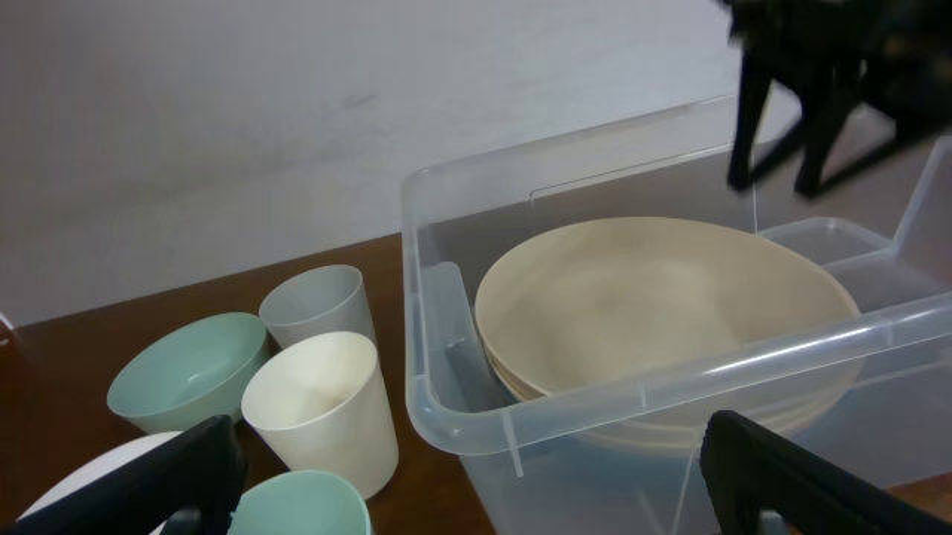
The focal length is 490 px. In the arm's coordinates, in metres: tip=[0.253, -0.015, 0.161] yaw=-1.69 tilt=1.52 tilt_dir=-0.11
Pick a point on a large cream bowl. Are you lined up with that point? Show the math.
Large cream bowl: pixel (671, 303)
Going straight down, the gripper lands: below the picture
Error right in the picture ~ 0.116 m
Error up in the picture ~ 0.228 m
Picture right, in the arm's axes = (cos(yaw), sin(yaw)) = (cos(-1.69), sin(-1.69)) = (-0.119, -0.993)
Picture up, in the arm's axes = (-sin(yaw), cos(yaw)) = (0.993, -0.119)
Move = error right * picture right + error up * picture up = 0.116 * (-0.119, -0.993) + 0.228 * (0.993, -0.119) = (0.213, -0.142) m
Target = tip + move = (0.253, -0.015) + (0.213, -0.142) = (0.466, -0.157) m
Distance to move = sqrt(0.213**2 + (-0.142)**2) = 0.256 m
Lined up (within 0.02 m)? 0.256 >= 0.02, so no
